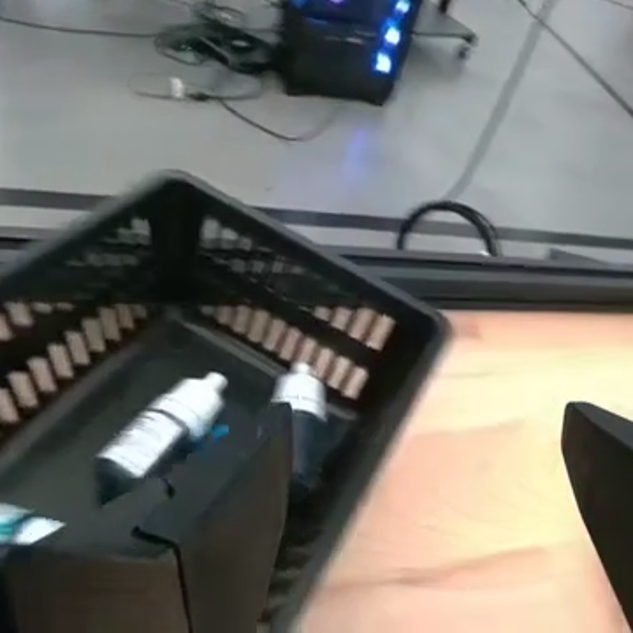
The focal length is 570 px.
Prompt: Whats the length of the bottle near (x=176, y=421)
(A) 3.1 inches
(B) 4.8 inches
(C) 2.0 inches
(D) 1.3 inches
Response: C

